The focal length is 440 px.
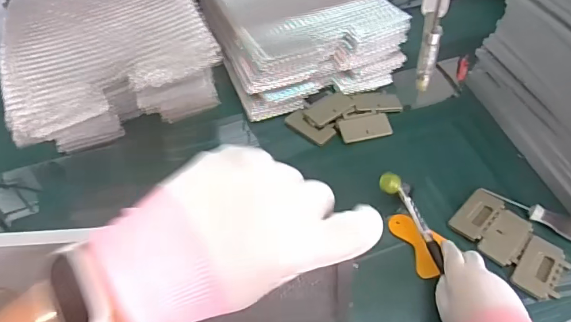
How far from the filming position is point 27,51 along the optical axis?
0.615 metres

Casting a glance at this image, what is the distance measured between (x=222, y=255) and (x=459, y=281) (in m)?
0.367

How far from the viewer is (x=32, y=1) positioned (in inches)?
26.52

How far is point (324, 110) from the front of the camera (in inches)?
29.72

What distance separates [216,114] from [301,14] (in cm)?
24.1

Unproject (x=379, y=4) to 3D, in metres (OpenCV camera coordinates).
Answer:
(0.164, -0.272, 0.762)

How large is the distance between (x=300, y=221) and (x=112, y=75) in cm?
47.1

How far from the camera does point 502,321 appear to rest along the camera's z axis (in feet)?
1.453

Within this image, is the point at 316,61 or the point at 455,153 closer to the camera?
the point at 316,61

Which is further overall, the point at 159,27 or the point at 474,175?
the point at 474,175

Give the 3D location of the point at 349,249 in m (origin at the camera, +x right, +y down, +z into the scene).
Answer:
(0.033, 0.046, 0.228)

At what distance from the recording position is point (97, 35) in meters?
0.628

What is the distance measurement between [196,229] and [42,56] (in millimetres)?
521

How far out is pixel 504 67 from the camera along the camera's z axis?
2.308ft

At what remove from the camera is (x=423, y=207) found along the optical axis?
967 millimetres

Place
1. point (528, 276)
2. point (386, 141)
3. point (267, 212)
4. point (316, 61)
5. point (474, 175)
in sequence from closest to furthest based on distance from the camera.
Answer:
1. point (267, 212)
2. point (528, 276)
3. point (316, 61)
4. point (474, 175)
5. point (386, 141)

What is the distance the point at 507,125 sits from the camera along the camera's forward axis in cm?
72.7

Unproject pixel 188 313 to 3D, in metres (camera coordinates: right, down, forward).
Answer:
(-0.050, 0.079, 0.227)

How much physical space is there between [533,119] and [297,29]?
408 millimetres

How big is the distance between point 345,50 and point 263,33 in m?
0.147

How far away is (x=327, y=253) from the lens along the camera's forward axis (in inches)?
9.00

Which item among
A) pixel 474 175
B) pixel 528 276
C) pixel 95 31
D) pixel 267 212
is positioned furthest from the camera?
pixel 474 175

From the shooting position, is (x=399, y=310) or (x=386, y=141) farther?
(x=386, y=141)
